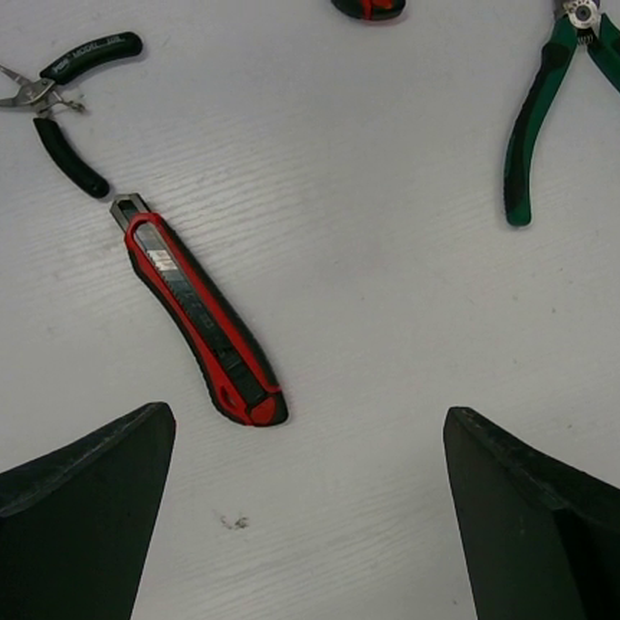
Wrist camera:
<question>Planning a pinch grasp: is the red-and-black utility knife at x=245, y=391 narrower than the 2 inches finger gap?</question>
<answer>yes</answer>
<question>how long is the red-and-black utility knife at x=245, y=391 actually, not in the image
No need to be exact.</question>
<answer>About 6 inches.</answer>
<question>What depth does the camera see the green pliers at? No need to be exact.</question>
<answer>Estimated at 13 inches.</answer>
